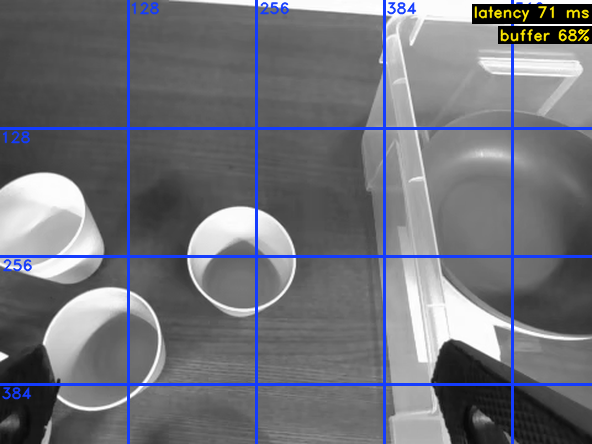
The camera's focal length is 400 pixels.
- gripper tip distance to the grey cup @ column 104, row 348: 27.9 cm
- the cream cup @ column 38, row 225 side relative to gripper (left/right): left
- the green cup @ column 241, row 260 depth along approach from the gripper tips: 23.6 cm
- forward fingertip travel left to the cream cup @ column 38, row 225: 22.7 cm
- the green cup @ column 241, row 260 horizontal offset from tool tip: left: 0.6 cm
